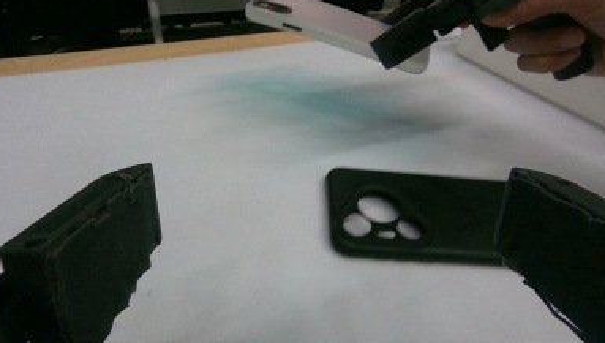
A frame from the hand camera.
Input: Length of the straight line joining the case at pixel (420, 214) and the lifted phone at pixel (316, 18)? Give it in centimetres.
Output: Around 16.8 cm.
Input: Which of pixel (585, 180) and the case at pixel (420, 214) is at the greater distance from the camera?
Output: Pixel (585, 180).
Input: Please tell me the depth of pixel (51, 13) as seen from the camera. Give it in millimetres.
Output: Around 1523 mm.
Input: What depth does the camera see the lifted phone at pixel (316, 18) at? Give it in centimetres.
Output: Around 26.9 cm.
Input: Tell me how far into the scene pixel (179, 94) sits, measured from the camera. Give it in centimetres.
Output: Around 33.9 cm.
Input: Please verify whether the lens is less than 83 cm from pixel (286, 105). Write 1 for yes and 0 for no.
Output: 1
